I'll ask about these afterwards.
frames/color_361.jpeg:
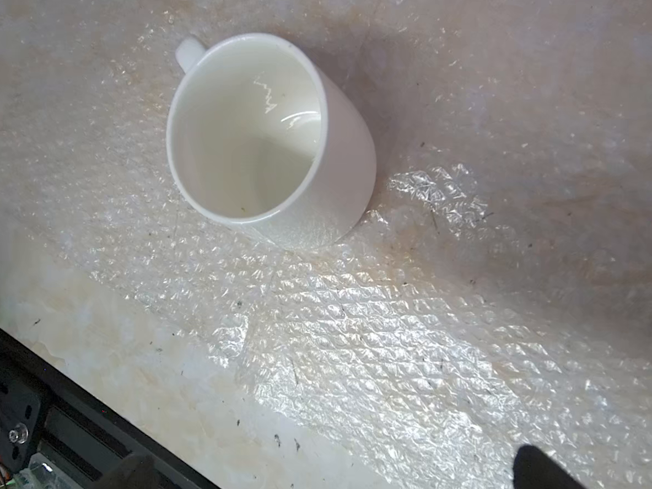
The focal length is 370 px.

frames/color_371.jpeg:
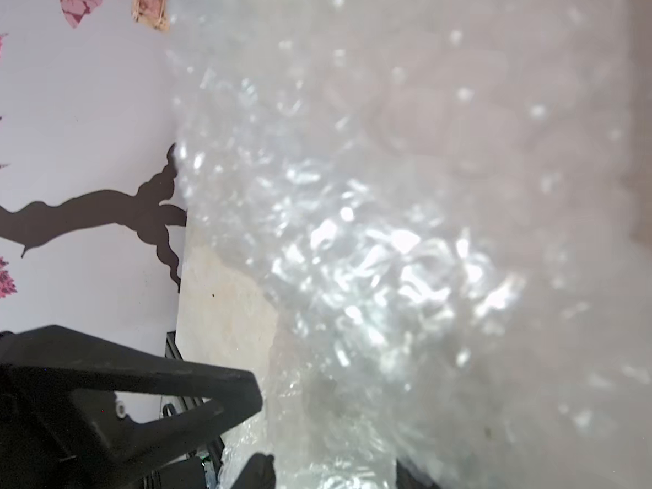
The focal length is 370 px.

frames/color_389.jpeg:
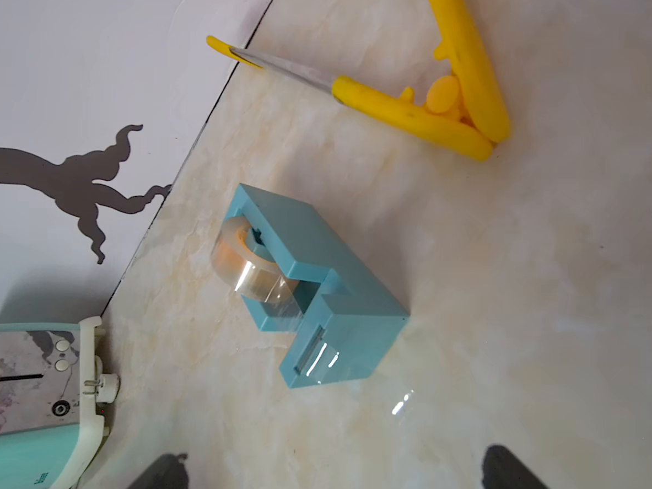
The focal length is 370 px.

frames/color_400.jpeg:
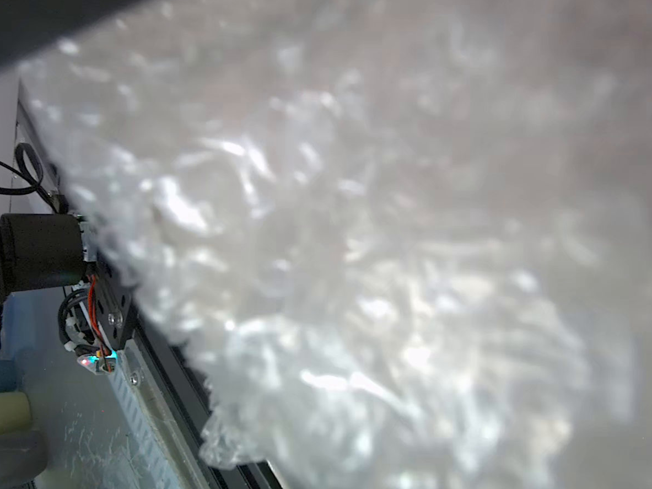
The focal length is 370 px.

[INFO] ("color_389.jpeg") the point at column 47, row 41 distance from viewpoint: 372 mm
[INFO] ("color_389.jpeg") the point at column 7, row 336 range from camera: 512 mm
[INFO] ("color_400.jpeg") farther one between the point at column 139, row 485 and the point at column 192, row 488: the point at column 139, row 485
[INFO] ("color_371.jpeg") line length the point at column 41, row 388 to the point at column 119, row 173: 569 mm
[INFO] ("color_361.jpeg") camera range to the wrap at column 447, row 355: 217 mm
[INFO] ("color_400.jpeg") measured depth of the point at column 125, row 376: 326 mm
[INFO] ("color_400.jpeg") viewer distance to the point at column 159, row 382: 291 mm
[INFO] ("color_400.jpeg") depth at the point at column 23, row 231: 310 mm
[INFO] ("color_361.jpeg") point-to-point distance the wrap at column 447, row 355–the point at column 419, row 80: 159 mm
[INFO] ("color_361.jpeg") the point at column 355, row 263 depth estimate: 239 mm
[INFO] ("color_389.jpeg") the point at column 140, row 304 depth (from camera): 519 mm
